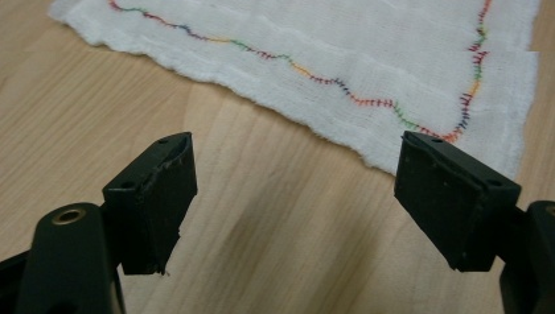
**Where in the image do you see the cloth, and how far from the camera (in inches)? If it isn't there, say "null".**
<328, 58>, 6 inches

**Can you measure the spot at <89, 231> to the spot at <82, 12>? Roughly is fine.**
About 8 inches.

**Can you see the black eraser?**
No.

